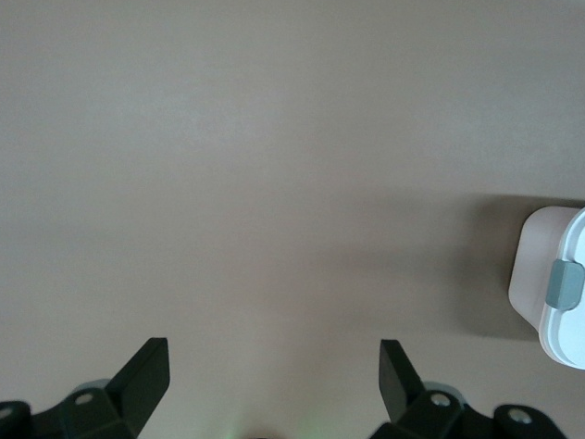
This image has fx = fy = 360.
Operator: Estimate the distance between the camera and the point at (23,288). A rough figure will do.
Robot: About 662 millimeters from the camera.
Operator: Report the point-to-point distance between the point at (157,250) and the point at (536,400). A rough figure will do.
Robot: ~764 millimeters
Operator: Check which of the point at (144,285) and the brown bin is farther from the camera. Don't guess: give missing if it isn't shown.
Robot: missing
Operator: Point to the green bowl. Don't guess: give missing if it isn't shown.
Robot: missing
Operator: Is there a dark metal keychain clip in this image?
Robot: no
